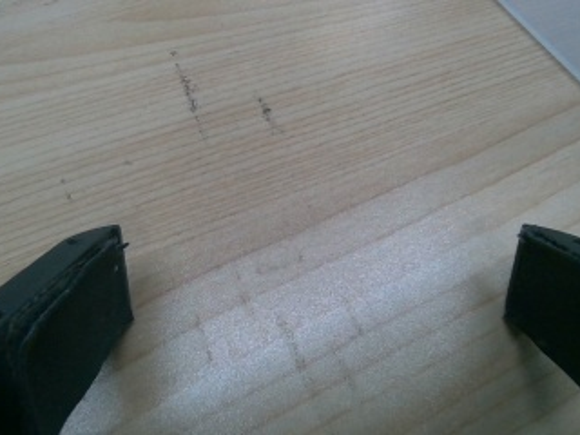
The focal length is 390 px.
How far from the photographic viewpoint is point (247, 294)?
0.322 feet

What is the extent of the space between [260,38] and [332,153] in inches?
2.14

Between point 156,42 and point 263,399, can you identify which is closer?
point 263,399

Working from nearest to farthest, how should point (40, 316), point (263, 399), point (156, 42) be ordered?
1. point (40, 316)
2. point (263, 399)
3. point (156, 42)

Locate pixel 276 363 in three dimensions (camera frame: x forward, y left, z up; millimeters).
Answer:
(91, 3, -34)

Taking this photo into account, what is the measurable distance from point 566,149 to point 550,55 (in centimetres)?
4.0

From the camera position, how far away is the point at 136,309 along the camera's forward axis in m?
0.096

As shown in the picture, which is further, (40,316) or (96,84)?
(96,84)

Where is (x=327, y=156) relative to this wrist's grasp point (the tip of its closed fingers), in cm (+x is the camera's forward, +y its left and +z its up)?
(0.3, -0.6, 2.5)

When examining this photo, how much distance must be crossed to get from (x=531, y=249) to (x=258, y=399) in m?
0.065

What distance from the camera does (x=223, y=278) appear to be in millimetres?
100

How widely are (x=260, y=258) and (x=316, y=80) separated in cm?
6.5

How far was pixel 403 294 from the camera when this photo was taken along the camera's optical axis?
99 millimetres

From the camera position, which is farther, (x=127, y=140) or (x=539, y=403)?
(x=127, y=140)

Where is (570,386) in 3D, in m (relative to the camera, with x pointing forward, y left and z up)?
(0.090, -0.063, -0.038)

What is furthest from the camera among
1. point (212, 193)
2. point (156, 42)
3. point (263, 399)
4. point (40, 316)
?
point (156, 42)

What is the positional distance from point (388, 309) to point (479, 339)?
2.2 cm

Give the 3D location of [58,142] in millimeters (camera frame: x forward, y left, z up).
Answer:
(118, 71, 23)

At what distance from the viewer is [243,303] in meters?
0.097

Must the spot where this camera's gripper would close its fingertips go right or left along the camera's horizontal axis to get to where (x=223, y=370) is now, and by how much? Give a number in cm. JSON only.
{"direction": "left", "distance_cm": 2.0}

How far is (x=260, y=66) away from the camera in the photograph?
0.133m

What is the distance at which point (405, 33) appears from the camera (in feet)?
0.463

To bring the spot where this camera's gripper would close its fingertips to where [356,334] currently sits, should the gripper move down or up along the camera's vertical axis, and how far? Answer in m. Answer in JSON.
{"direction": "down", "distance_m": 0.020}

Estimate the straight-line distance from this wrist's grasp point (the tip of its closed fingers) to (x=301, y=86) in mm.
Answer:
53

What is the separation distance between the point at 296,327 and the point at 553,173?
87 millimetres

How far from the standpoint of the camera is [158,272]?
0.100m

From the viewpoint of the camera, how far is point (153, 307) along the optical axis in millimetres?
96
